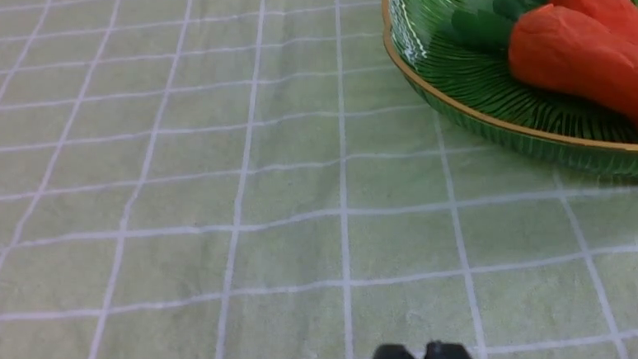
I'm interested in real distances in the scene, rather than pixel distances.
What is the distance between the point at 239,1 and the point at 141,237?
0.706 ft

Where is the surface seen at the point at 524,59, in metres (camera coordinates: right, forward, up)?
(0.099, 0.353, 0.058)

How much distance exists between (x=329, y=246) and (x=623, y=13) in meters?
0.19

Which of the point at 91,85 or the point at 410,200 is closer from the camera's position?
the point at 410,200

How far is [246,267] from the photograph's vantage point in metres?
0.31

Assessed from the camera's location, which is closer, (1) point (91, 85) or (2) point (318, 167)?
(2) point (318, 167)

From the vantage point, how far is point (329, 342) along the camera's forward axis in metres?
0.27

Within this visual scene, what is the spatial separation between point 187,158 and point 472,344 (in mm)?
175

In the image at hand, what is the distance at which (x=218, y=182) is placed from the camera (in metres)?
0.35

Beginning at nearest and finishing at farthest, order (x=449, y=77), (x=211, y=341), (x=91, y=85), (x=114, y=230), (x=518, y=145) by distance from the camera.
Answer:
(x=211, y=341) < (x=518, y=145) < (x=114, y=230) < (x=449, y=77) < (x=91, y=85)

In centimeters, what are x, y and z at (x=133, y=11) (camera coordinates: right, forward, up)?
(-11.7, 50.2, 10.7)

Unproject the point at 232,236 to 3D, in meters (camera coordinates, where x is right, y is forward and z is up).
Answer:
(-0.037, 0.323, -0.024)

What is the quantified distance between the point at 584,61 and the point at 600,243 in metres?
0.08

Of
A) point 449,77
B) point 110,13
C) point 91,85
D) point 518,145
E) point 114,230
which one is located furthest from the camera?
point 110,13

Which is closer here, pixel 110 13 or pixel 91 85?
pixel 91 85

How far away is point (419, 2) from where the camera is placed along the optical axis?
1.332 ft

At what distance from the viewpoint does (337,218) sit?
323 mm

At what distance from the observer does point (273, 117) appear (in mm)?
388

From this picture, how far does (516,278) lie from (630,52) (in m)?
0.11

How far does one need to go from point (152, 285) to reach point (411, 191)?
0.379ft

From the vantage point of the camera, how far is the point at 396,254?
30.1 cm

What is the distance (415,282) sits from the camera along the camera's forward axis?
28.8 centimetres

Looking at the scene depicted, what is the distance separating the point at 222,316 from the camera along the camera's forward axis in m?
0.29
